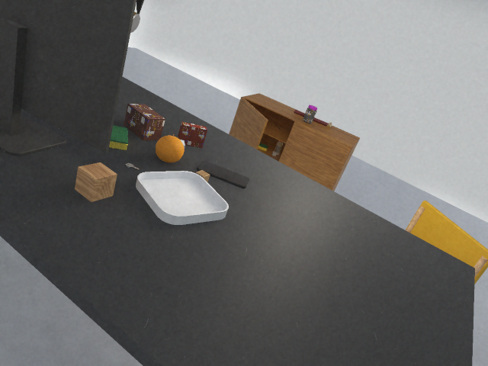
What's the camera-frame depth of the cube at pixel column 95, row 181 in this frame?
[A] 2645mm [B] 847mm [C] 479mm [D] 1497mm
[B] 847mm
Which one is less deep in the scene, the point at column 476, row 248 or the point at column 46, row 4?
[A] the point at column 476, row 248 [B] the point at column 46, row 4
[B] the point at column 46, row 4
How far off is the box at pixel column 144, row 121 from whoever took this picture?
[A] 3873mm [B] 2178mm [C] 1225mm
[C] 1225mm
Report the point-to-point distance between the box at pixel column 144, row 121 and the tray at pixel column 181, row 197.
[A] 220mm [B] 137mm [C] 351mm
[C] 351mm
